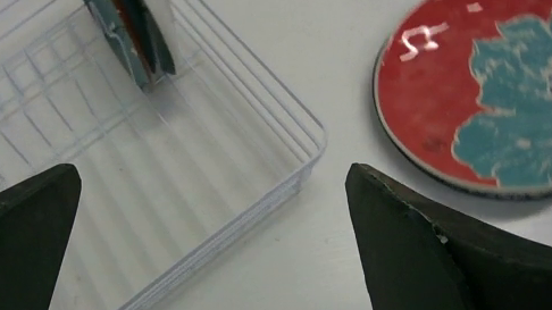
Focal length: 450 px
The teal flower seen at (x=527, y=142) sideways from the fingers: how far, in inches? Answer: Right: 10.4 in.
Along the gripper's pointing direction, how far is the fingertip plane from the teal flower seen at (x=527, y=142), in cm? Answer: 14.6 cm.
